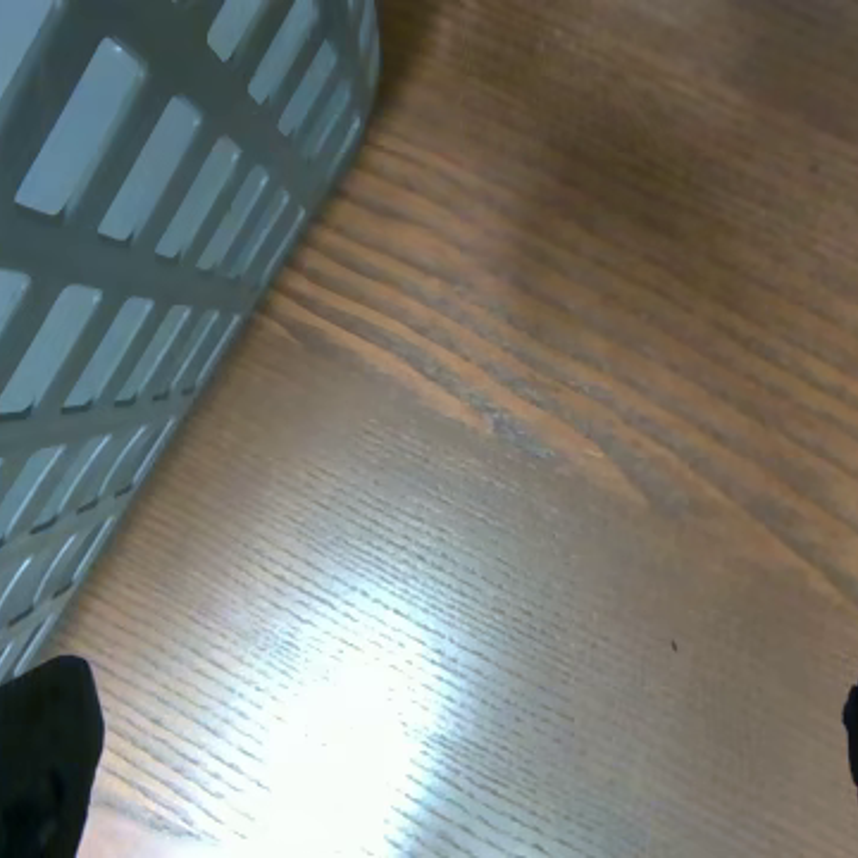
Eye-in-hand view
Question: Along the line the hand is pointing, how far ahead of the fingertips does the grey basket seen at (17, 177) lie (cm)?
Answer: 3.7 cm

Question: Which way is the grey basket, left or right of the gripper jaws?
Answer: left

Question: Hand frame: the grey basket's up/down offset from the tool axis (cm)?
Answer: up by 5.7 cm

